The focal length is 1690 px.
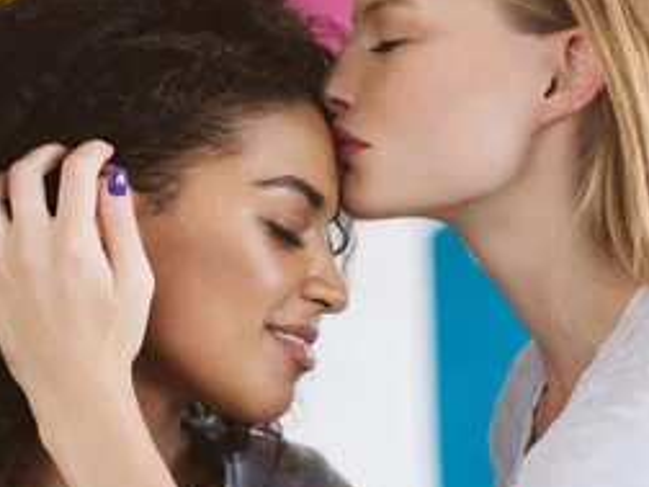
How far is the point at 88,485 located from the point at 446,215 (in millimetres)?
375

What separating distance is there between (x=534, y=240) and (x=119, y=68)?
13.1 inches

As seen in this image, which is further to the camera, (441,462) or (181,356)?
(441,462)

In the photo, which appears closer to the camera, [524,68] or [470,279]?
[524,68]

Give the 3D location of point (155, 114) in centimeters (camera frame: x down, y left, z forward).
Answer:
(-9, 12, 119)

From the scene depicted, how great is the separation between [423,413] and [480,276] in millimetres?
218

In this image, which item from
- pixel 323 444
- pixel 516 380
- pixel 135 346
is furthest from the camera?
pixel 323 444

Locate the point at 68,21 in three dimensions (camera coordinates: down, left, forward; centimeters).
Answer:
(-16, 19, 123)

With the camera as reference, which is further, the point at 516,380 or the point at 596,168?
the point at 516,380

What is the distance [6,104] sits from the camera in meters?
1.18

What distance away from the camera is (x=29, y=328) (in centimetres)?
109

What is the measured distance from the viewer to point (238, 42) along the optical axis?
127 cm

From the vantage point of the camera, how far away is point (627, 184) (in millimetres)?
1180

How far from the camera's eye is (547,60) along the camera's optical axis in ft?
4.04

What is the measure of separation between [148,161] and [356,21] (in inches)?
8.6

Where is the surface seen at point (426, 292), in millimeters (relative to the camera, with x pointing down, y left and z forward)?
(72, -149, 2489)

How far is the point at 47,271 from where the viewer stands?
3.56 feet

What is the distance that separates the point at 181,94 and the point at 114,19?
0.26 ft

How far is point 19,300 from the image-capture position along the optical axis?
1.09 m

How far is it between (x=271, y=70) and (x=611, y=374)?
35 cm

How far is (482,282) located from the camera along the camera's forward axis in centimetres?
250

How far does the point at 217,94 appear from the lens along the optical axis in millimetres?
1217

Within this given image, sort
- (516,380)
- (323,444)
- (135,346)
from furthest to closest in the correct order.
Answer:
1. (323,444)
2. (516,380)
3. (135,346)
